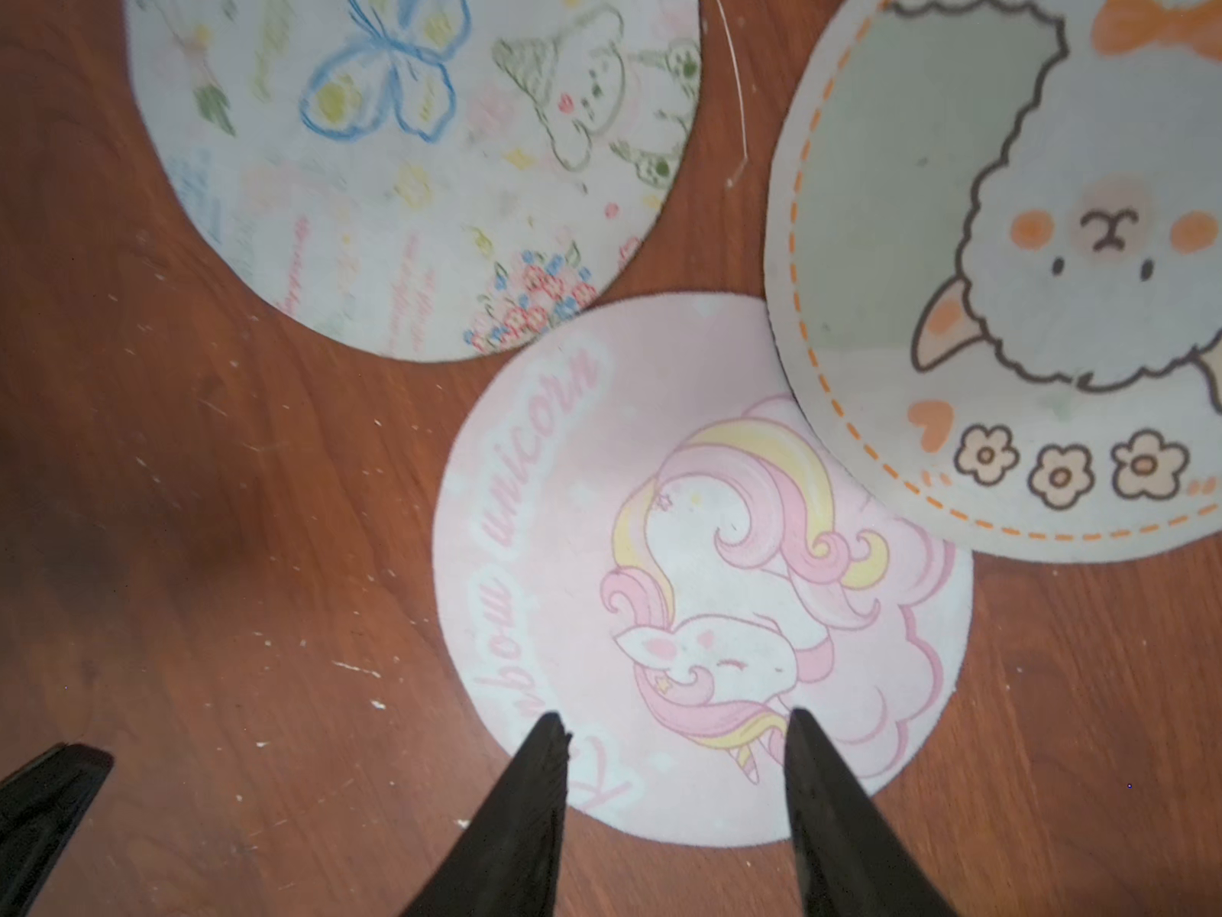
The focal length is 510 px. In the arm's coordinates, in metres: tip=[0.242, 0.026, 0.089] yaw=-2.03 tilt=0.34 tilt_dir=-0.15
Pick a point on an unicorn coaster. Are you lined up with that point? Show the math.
Unicorn coaster: pixel (676, 581)
Going straight down, the gripper lands at: (710, 579)
Error right in the picture: about -0.011 m
Error up in the picture: about 0.000 m
Picture right, in the arm's axes = (cos(yaw), sin(yaw)) = (cos(-2.03), sin(-2.03)) = (-0.443, -0.896)
Picture up, in the arm's axes = (-sin(yaw), cos(yaw)) = (0.896, -0.443)
Move = error right * picture right + error up * picture up = -0.011 * (-0.443, -0.896) + 0.000 * (0.896, -0.443) = (0.005, 0.010) m
Target = tip + move = (0.242, 0.026) + (0.005, 0.010) = (0.247, 0.036) m
Distance to move = sqrt(0.005^2 + 0.010^2) = 0.011 m
Lined up (within 0.02 m)? 0.011 < 0.02, so yes
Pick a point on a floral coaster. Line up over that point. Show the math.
Floral coaster: pixel (1104, 221)
Going straight down, the gripper lands at: (710, 579)
Error right in the picture: about 0.108 m
Error up in the picture: about 0.104 m
Picture right, in the arm's axes = (cos(yaw), sin(yaw)) = (cos(-2.03), sin(-2.03)) = (-0.443, -0.896)
Picture up, in the arm's axes = (-sin(yaw), cos(yaw)) = (0.896, -0.443)
Move = error right * picture right + error up * picture up = 0.108 * (-0.443, -0.896) + 0.104 * (0.896, -0.443) = (0.045, -0.143) m
Target = tip + move = (0.242, 0.026) + (0.045, -0.143) = (0.287, -0.117) m
Distance to move = sqrt(0.045^2 + (-0.143)^2) = 0.150 m
Lined up before the move (within 0.02 m)? 0.150 >= 0.02, so no
